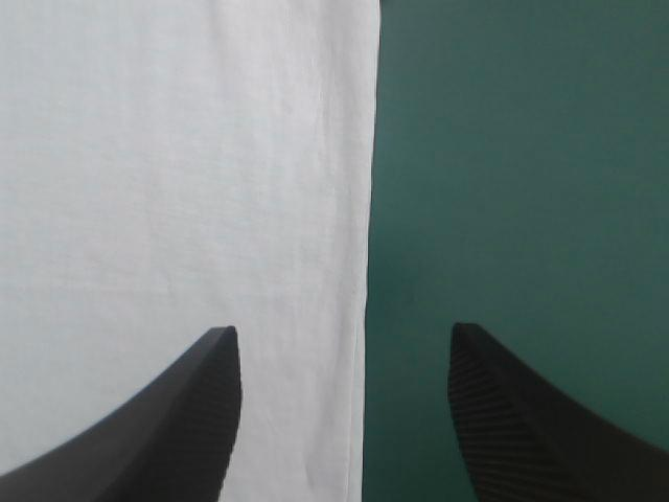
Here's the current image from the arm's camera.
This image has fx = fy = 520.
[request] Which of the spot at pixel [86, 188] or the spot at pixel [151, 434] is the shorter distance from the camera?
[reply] The spot at pixel [151, 434]
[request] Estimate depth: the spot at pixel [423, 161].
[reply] 277 mm
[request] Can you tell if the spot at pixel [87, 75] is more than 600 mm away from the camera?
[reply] No
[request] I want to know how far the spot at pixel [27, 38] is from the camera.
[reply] 271 mm
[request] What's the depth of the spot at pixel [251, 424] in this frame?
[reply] 260 mm
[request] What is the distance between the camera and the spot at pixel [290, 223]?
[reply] 266 mm
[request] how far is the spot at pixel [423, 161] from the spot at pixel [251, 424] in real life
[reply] 162 mm
